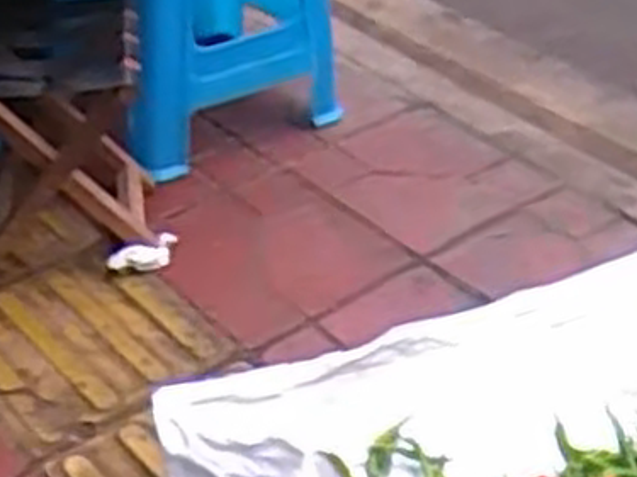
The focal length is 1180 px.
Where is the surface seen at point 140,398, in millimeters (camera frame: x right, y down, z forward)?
(-199, 178, 1310)

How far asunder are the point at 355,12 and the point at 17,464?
3.810 feet

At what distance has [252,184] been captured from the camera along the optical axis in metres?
1.64

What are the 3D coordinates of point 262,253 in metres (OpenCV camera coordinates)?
(-0.072, 0.020, 1.517)

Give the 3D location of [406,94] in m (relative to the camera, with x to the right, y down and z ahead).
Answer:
(0.132, -0.218, 1.802)

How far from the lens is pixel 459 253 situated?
1.53m

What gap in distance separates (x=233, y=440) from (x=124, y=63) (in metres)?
0.47

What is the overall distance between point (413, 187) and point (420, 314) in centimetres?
26.9

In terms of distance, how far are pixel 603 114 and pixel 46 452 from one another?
3.497 feet

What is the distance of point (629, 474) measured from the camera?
1183 mm

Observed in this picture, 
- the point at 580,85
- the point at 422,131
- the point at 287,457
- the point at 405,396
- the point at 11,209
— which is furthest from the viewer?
the point at 580,85

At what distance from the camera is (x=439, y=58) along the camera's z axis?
1.99 m

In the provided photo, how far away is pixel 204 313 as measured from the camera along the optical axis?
1.44m

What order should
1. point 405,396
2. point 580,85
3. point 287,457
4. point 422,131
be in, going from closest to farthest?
point 287,457
point 405,396
point 422,131
point 580,85

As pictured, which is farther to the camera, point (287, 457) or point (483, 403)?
point (483, 403)

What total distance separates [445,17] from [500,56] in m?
0.15

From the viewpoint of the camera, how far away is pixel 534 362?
135.4 centimetres

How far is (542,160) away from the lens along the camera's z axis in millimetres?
1692

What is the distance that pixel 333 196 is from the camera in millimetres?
1606

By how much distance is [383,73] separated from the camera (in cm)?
187.8

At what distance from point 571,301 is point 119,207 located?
0.56 metres

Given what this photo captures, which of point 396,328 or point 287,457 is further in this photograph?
point 396,328

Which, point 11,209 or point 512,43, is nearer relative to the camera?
point 11,209
